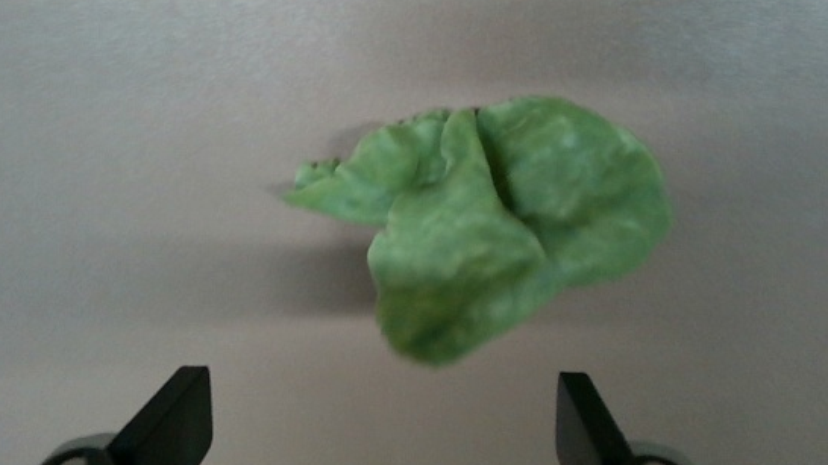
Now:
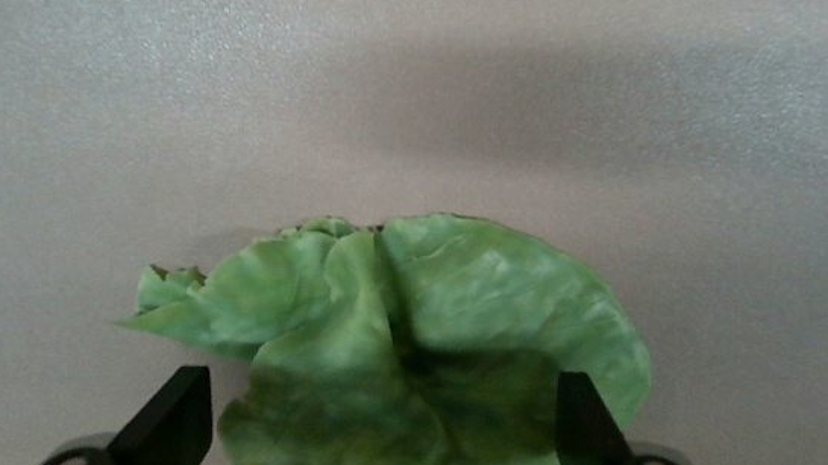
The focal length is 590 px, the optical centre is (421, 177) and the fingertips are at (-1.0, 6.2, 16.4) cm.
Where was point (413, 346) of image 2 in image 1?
[508, 193]
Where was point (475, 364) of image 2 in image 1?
[555, 203]
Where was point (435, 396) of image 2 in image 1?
[528, 223]
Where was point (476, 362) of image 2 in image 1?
[556, 201]
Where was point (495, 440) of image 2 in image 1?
[574, 249]
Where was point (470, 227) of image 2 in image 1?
[544, 102]
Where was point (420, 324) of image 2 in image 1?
[512, 178]
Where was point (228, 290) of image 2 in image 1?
[367, 165]
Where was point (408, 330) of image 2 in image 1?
[504, 184]
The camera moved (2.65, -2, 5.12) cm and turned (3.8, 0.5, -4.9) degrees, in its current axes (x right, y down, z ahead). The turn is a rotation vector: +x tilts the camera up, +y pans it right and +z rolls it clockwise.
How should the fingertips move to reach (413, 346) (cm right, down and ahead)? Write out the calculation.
Match in image 1: (508, 193)
Lens distortion: small
Without the rotation = (508, 193) rotated by (-3.8, -0.5, 4.9) degrees = (500, 239)
Shift in y = 239 - 346 = -107 px
Pixels from centre = 239 - 177 = 62 px
Depth = (focal length * move down - pixels from centre * move ahead) / shift = (590 * (-2) - 62 * 5.12) / (-107) = (-1180 - 317.44) / (-107) = -1497.44 / (-107) = 14.0 cm
Right of the camera = (x - centre x) * depth / focal length = (413 - 421) * 14.0 / 590 = -0.2 cm
Down from the camera = (y - centre y) * depth / focal length = (346 - 177) * 14.0 / 590 = 4.0 cm
Offset = (right, down, depth) - fingertips = (-0.2, 4.0, 14.0) - (-1.0, 6.2, 16.4) = (0.8, -2.2, -2.4) cm
Would closing now pinch that exact spot? no
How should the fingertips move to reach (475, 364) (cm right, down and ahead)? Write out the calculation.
Match in image 1: (555, 203)
Lens distortion: small
Without the rotation = (555, 203) rotated by (-3.8, -0.5, 4.9) degrees = (546, 253)
Shift in y = 253 - 364 = -111 px
Pixels from centre = 253 - 177 = 76 px
Depth = (focal length * move down - pixels from centre * move ahead) / shift = (590 * (-2) - 76 * 5.12) / (-111) = (-1180 - 389.12) / (-111) = -1569.12 / (-111) = 14.1 cm
Right of the camera = (x - centre x) * depth / focal length = (475 - 421) * 14.1 / 590 = 1.3 cm
Down from the camera = (y - centre y) * depth / focal length = (364 - 177) * 14.1 / 590 = 4.5 cm
Offset = (right, down, depth) - fingertips = (1.3, 4.5, 14.1) - (-1.0, 6.2, 16.4) = (2.3, -1.7, -2.3) cm
Would closing now pinch that exact spot? no
